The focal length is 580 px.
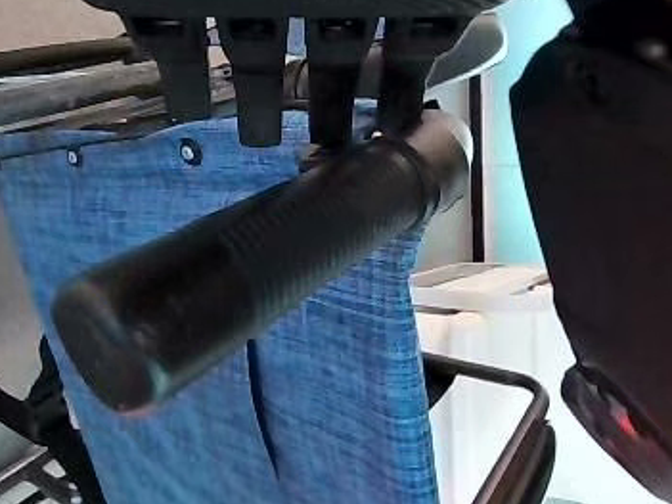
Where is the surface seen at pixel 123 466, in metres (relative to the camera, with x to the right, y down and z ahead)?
(-0.174, 0.175, 0.480)

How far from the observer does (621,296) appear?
78 millimetres

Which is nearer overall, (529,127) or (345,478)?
(529,127)

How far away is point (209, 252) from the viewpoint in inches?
3.32

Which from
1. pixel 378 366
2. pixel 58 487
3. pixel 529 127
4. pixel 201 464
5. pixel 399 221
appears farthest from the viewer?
pixel 58 487

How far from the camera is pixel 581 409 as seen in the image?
0.096m

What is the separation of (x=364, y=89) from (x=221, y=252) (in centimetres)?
7.5

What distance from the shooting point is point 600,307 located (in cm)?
8.2

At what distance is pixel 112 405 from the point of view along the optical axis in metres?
0.074

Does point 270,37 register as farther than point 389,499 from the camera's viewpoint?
No

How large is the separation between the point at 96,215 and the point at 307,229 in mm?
281

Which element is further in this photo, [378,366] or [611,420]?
[378,366]

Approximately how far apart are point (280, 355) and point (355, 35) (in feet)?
0.716

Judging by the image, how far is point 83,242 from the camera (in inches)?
14.37

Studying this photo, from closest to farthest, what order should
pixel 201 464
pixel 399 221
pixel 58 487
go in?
1. pixel 399 221
2. pixel 201 464
3. pixel 58 487

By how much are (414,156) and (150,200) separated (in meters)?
0.208

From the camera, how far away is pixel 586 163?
7.4 cm

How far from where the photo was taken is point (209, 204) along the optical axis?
0.264 meters

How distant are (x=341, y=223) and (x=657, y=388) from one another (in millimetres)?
51

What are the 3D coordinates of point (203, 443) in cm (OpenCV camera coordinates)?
(-8.5, 12.3, 38.0)

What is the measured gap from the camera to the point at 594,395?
90 millimetres

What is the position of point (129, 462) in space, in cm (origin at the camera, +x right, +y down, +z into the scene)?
(-16.6, 16.8, 47.0)

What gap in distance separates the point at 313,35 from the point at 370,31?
1.0cm
